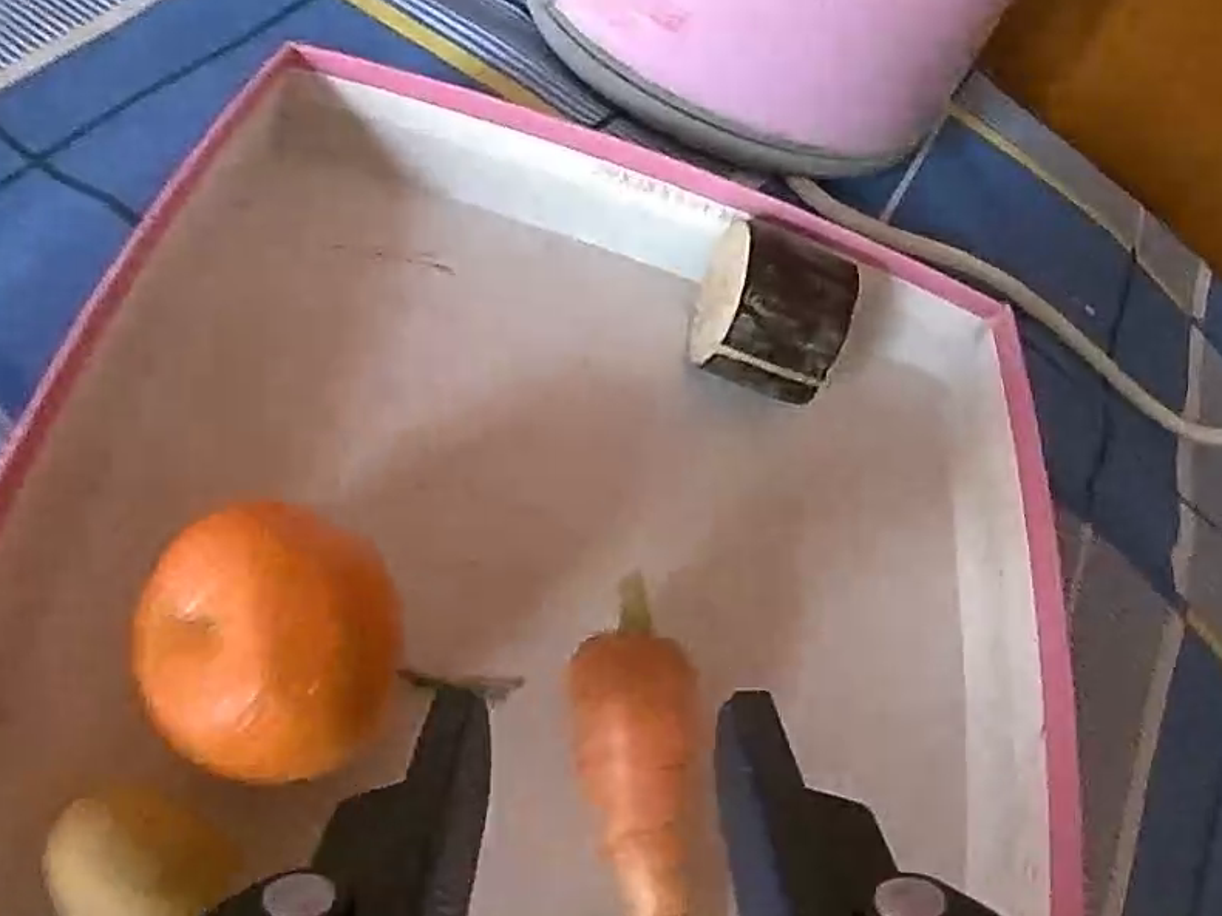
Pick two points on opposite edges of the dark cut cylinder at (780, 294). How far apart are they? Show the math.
True span ≈ 3.6 cm
Edges: (743, 388), (805, 233)
Span in pixels = √((805 - 743)² + (388 - 233)²) = 167 px
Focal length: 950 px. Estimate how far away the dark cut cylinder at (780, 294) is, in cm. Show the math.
Depth = focal length · true span / span in pixels = 950 · 3.6 / 167 = 20.5 cm
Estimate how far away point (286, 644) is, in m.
0.12
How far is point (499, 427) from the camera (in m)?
0.19
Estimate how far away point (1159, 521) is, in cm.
25.0
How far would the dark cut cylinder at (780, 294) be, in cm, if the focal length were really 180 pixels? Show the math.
Depth = focal length · true span / span in pixels = 180 · 3.6 / 167 = 3.9 cm
